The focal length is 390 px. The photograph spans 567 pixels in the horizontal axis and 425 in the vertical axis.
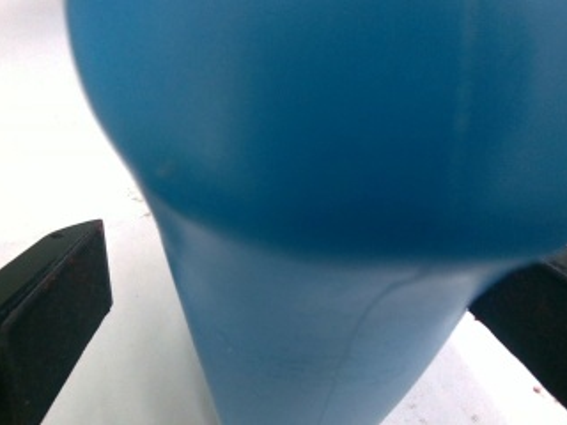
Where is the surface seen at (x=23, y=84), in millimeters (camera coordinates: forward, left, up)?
(280, 200, 99)

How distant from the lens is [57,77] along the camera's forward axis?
287 millimetres

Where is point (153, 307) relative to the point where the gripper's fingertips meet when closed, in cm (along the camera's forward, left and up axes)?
(6.6, 6.1, -3.9)

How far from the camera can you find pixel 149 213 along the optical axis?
21.2 centimetres

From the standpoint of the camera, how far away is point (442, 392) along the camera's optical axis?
165 millimetres

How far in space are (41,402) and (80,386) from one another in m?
0.108

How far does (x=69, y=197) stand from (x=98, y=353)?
0.098 m

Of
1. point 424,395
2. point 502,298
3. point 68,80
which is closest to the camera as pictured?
point 502,298

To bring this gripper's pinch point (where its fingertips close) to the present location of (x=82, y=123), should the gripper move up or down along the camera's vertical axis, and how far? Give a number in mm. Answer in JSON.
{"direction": "up", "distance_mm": 69}

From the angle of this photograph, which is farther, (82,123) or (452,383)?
(82,123)

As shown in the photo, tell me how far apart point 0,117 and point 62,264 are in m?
0.256

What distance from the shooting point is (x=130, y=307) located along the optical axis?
0.583 ft

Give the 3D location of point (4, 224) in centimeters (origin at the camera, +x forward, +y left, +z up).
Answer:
(20.1, 15.5, -0.6)

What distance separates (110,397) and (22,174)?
0.500 ft

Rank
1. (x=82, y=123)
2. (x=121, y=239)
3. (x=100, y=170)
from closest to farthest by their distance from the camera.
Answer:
1. (x=121, y=239)
2. (x=100, y=170)
3. (x=82, y=123)

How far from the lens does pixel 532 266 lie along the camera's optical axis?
80 mm

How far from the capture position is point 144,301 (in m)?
0.180

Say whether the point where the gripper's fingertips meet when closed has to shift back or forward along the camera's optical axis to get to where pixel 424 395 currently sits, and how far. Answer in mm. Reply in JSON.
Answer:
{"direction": "forward", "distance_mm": 51}

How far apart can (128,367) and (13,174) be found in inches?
5.86

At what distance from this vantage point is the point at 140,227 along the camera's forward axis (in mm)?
206

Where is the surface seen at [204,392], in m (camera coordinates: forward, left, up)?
(0.158, 0.033, -0.075)

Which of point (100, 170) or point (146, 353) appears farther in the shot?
point (100, 170)

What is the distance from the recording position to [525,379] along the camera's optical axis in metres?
0.171

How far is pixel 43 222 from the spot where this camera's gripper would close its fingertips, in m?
0.161

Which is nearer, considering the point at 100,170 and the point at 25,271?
the point at 25,271

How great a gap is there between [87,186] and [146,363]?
0.378 feet

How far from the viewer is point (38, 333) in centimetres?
6.2
